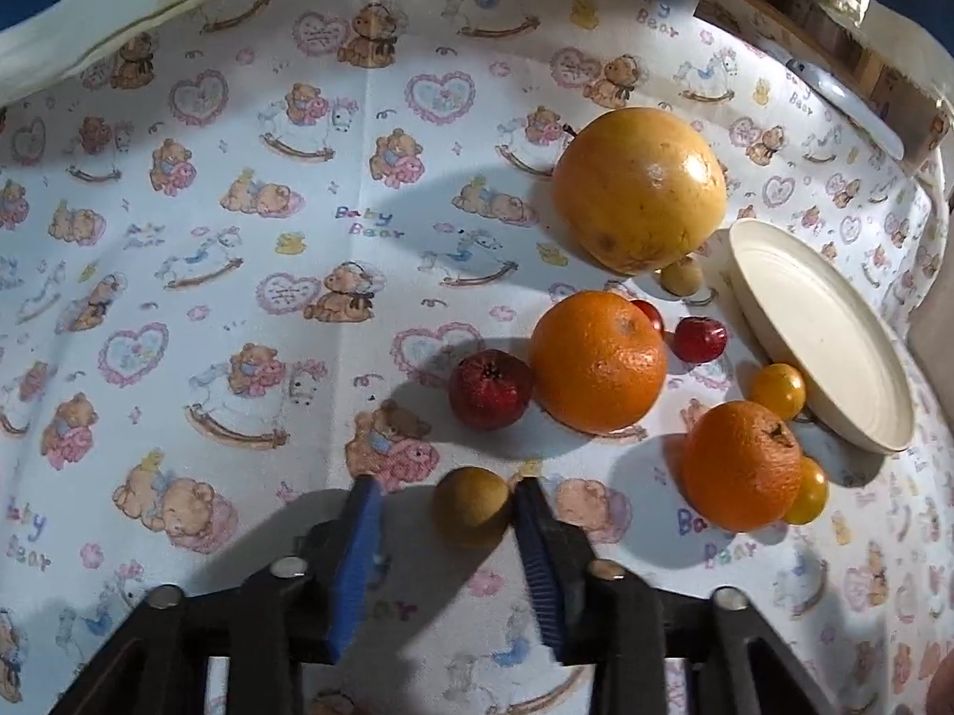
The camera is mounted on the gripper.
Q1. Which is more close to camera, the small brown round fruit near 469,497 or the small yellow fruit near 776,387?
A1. the small brown round fruit

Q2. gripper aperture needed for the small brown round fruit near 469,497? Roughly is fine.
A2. roughly 2 cm

